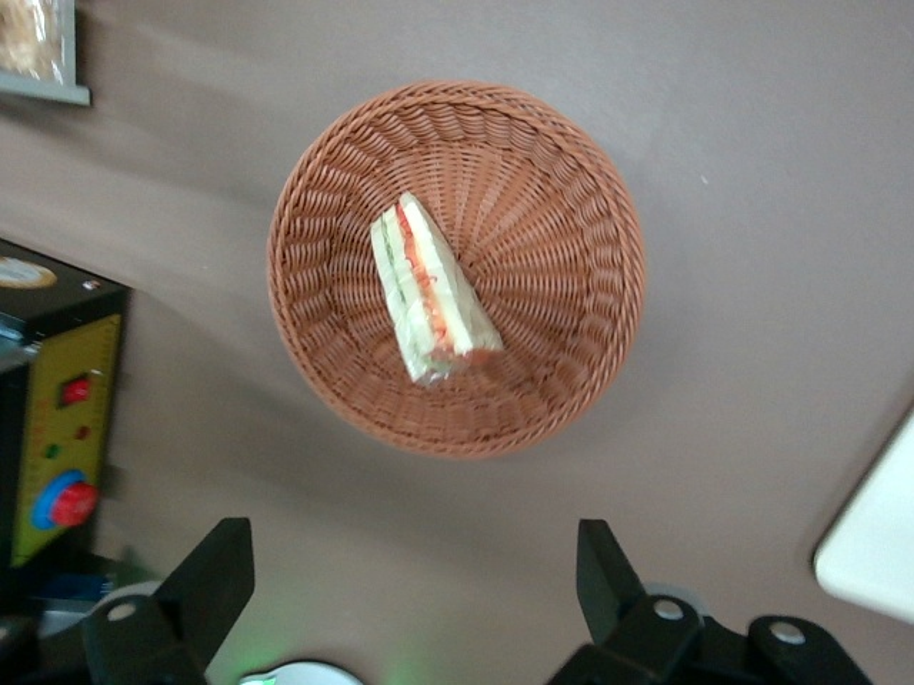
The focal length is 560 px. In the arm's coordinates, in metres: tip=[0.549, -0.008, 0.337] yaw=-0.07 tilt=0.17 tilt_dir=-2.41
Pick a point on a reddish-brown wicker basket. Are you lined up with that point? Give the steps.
Reddish-brown wicker basket: pixel (571, 229)
Spot straight below the gripper: (485, 319)
Gap right in the picture ≈ 0.066 m
Gap up in the picture ≈ 0.062 m
Picture right, in the arm's axes = (cos(yaw), sin(yaw)) = (cos(-0.07), sin(-0.07)) = (0.998, -0.070)
Picture up, in the arm's axes = (-sin(yaw), cos(yaw)) = (0.070, 0.998)
Move = gap right × picture right + gap up × picture up = 0.066 × (0.998, -0.070) + 0.062 × (0.070, 0.998) = (0.070, 0.057) m
Goal = tip + move = (0.549, -0.008) + (0.070, 0.057) = (0.619, 0.049) m
Distance to move = √(0.070² + 0.057²) = 0.090 m
Lined up (within 0.02 m)? 0.090 ≥ 0.02, so no
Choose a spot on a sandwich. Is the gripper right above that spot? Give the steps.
Sandwich: pixel (429, 291)
Spot straight below the gripper: (485, 319)
Gap right in the picture ≈ -0.037 m
Gap up in the picture ≈ 0.024 m
Picture right, in the arm's axes = (cos(yaw), sin(yaw)) = (cos(-0.07), sin(-0.07)) = (0.998, -0.070)
Picture up, in the arm's axes = (-sin(yaw), cos(yaw)) = (0.070, 0.998)
Move = gap right × picture right + gap up × picture up = -0.037 × (0.998, -0.070) + 0.024 × (0.070, 0.998) = (-0.035, 0.027) m
Goal = tip + move = (0.549, -0.008) + (-0.035, 0.027) = (0.514, 0.019) m
Distance to move = √((-0.035)² + 0.027²) = 0.044 m
Lined up (within 0.02 m)? 0.044 ≥ 0.02, so no
